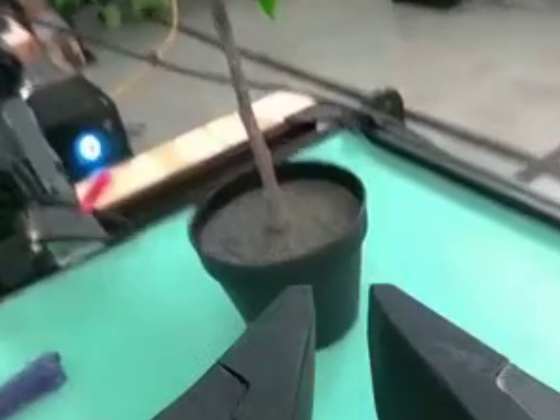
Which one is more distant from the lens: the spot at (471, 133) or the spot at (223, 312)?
the spot at (471, 133)

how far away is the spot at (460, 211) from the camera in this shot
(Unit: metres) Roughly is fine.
It's 0.5 meters away.

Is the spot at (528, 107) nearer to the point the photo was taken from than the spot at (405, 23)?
yes

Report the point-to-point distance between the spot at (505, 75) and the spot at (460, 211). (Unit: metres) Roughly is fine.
2.1 meters

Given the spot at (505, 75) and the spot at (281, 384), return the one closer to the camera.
The spot at (281, 384) is closer to the camera.

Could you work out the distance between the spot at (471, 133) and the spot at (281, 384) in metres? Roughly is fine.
About 2.1 meters.

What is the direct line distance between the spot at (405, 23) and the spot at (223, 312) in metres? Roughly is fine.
Around 2.8 meters.

